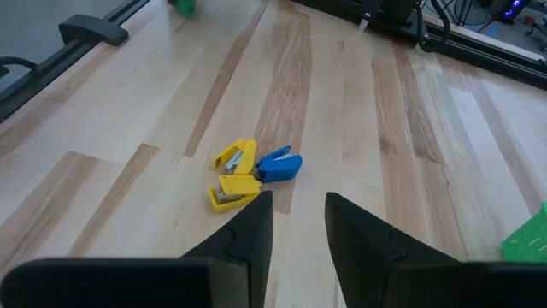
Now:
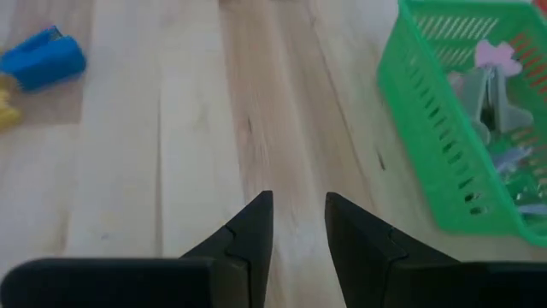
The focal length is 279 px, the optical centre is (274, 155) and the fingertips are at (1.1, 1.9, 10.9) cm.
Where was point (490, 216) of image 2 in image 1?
out of view
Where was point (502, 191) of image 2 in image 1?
out of view
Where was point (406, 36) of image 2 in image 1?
[541, 225]
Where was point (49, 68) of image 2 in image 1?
[283, 173]
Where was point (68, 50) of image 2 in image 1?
[296, 164]
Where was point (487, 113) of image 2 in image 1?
out of view
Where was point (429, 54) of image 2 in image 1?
out of view
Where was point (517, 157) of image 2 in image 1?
out of view
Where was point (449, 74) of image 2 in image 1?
out of view
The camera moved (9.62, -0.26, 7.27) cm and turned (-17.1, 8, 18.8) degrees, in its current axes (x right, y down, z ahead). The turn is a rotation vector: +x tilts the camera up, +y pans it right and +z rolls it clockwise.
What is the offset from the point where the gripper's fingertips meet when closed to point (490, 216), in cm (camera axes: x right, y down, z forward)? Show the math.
Same point in image 1: out of view, so can't triangulate
Estimated depth ≈ 12.9 cm
Right of the camera = (x - centre x) · depth / focal length = (490 - 274) · 12.9 / 279 = 10.0 cm
Down from the camera = (y - centre y) · depth / focal length = (216 - 155) · 12.9 / 279 = 2.8 cm
Offset = (right, down, depth) - fingertips = (10.0, 2.8, 12.9) - (1.1, 1.9, 10.9) = (8.9, 0.9, 2.0) cm
Between the fingers? no
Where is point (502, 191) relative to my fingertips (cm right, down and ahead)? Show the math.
Same point in image 1: out of view, so can't triangulate
Estimated depth ≈ 12.1 cm
Right of the camera = (x - centre x) · depth / focal length = (502 - 274) · 12.1 / 279 = 9.9 cm
Down from the camera = (y - centre y) · depth / focal length = (191 - 155) · 12.1 / 279 = 1.6 cm
Offset = (right, down, depth) - fingertips = (9.9, 1.6, 12.1) - (1.1, 1.9, 10.9) = (8.8, -0.3, 1.2) cm
Between the fingers? no
